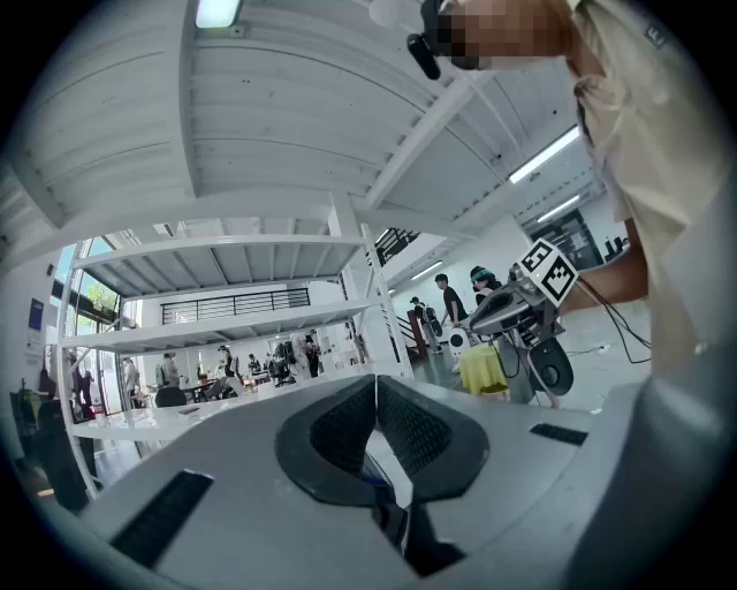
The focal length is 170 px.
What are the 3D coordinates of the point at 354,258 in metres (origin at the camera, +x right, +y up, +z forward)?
(-0.179, 0.319, 1.628)

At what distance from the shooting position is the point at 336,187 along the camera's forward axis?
1818 millimetres

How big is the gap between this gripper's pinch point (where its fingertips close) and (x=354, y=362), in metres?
3.373

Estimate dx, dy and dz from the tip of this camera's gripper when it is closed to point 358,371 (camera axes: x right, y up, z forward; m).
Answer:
(-0.102, -0.471, 0.975)

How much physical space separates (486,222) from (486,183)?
1468 millimetres

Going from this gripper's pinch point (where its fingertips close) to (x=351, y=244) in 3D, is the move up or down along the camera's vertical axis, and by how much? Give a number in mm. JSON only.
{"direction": "up", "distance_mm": 365}

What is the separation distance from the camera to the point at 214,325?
1.881 feet

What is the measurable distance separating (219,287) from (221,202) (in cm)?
84.1

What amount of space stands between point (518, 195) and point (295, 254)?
13.611 ft

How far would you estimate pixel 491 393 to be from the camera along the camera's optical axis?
4.593 feet

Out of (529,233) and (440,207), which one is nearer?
(440,207)

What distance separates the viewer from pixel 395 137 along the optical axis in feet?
4.495

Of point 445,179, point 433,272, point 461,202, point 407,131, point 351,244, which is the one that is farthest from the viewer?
point 433,272

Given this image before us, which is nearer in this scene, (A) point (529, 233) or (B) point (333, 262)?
(B) point (333, 262)

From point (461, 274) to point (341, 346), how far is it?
357.7 cm

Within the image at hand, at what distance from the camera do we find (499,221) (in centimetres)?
345.5

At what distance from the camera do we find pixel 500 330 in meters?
0.252

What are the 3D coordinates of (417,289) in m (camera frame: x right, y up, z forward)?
(1.421, 0.076, 5.447)

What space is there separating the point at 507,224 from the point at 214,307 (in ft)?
29.342

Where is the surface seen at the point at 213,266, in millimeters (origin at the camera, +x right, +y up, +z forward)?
(-997, 159, 860)

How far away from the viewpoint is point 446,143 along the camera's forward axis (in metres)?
1.509

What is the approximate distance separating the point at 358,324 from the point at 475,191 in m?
2.912

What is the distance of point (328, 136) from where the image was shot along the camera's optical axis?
3.975 feet

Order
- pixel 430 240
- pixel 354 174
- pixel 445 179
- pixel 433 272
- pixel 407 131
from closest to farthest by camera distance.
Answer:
pixel 407 131
pixel 354 174
pixel 445 179
pixel 430 240
pixel 433 272

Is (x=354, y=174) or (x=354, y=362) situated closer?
(x=354, y=174)

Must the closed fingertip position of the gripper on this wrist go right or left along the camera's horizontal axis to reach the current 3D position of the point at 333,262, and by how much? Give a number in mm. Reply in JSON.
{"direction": "left", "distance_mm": 325}

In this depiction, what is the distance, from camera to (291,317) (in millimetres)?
758
